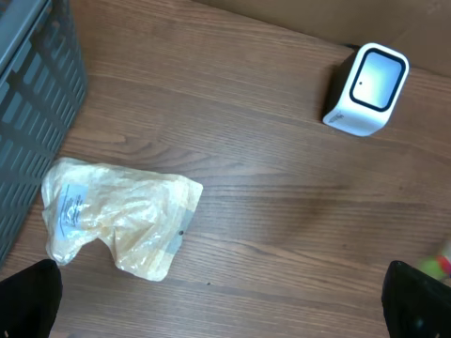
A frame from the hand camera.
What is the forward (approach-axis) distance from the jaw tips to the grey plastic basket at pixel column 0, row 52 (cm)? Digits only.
12.7
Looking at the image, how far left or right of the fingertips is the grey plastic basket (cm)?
left 13.3
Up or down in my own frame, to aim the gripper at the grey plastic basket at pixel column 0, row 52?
up
